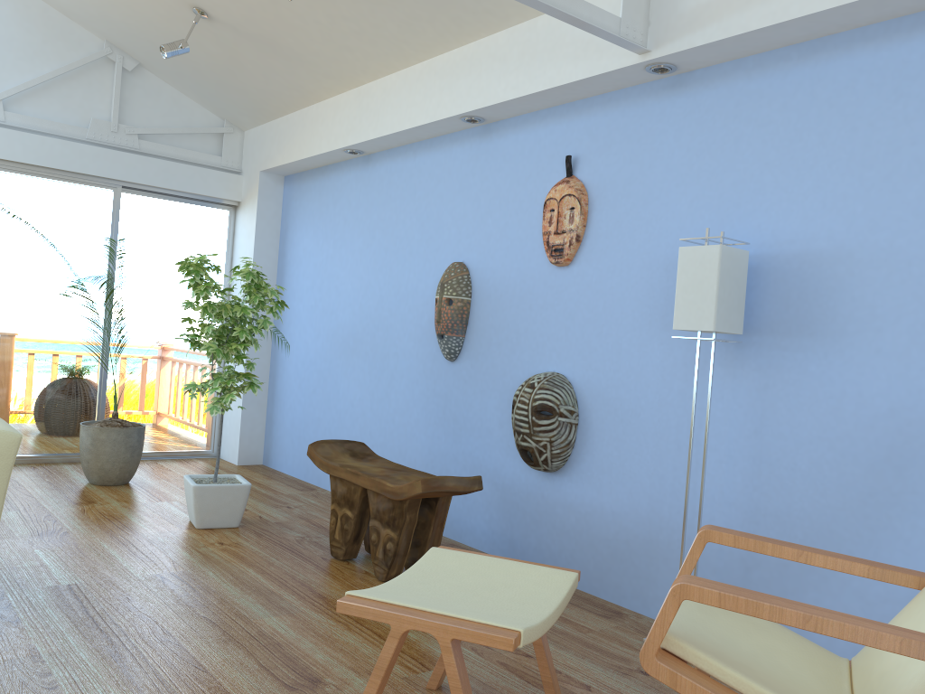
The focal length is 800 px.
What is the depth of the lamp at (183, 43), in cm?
472.6
